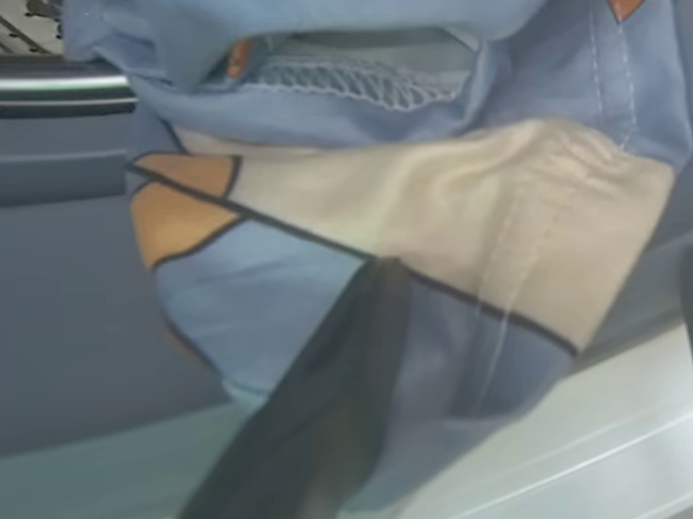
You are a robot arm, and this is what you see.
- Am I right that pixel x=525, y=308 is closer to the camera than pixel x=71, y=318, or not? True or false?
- true
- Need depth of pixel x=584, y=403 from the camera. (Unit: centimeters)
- 15.1 centimetres
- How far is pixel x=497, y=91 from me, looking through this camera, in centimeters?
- 11.8 centimetres
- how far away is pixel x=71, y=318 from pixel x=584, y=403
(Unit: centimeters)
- 9.8 centimetres
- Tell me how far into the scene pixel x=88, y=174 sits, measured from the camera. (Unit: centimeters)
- 15.1 centimetres
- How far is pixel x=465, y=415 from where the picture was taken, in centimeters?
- 10.6 centimetres
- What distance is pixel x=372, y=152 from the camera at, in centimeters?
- 11.6 centimetres
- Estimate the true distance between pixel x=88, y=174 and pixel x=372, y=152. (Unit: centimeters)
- 6.2 centimetres
